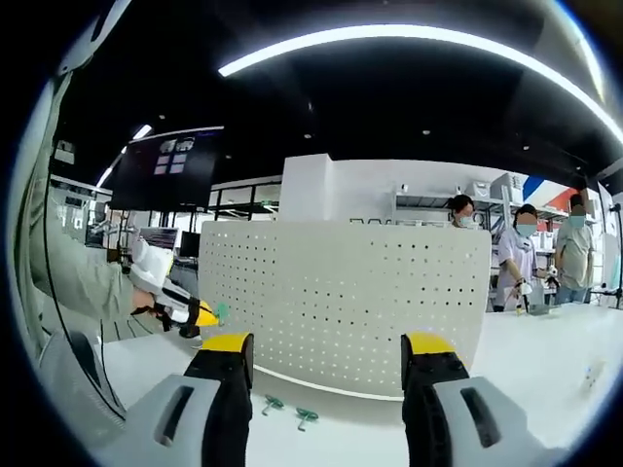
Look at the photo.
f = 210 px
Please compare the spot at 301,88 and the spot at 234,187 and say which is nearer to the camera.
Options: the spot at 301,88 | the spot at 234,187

the spot at 301,88

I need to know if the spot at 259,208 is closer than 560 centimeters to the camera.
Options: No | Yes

Yes

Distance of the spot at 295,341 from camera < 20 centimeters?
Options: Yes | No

No

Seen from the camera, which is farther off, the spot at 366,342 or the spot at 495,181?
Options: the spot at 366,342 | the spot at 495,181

the spot at 495,181

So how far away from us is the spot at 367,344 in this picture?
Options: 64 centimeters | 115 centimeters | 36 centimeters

36 centimeters

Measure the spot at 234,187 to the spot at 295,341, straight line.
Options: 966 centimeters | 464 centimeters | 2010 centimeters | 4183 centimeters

464 centimeters

